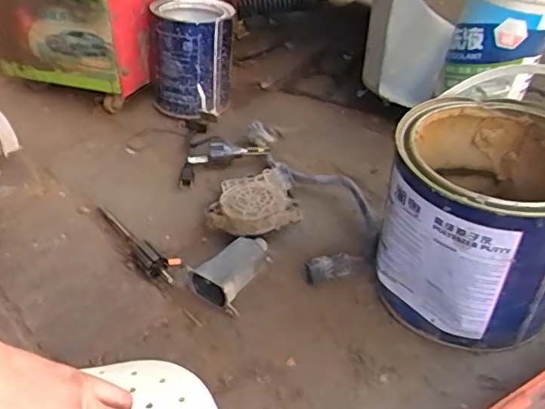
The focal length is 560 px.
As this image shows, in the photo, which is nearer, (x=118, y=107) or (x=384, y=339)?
(x=384, y=339)

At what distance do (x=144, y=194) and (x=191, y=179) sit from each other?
5.5cm

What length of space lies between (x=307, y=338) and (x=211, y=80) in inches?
15.02

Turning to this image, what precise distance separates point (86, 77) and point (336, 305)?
454 mm

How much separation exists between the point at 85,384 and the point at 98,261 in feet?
0.773

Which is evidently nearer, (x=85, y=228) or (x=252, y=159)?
(x=85, y=228)

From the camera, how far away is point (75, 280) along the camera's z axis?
525mm

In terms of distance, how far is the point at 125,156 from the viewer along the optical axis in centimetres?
69.1

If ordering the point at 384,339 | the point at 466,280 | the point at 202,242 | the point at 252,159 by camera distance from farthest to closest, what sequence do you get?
1. the point at 252,159
2. the point at 202,242
3. the point at 384,339
4. the point at 466,280

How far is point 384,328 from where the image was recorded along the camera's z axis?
0.494 m

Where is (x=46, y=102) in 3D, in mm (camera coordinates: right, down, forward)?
(-318, -144, 782)

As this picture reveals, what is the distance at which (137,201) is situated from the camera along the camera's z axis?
2.034 ft

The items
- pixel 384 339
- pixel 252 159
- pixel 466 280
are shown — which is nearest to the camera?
pixel 466 280

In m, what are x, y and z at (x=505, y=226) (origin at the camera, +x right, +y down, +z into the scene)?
(0.155, 0.015, 0.380)

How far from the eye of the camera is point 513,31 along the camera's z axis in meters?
0.560

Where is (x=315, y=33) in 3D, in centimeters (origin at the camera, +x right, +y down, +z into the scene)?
(7.7, -30.7, 101.2)

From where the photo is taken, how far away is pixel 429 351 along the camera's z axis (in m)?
0.472

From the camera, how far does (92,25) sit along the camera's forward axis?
688 millimetres

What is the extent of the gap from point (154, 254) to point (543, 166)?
13.96 inches

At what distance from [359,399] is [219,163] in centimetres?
32.4

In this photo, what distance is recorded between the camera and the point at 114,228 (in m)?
0.586

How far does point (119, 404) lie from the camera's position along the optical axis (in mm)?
325

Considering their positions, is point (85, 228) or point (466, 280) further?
point (85, 228)
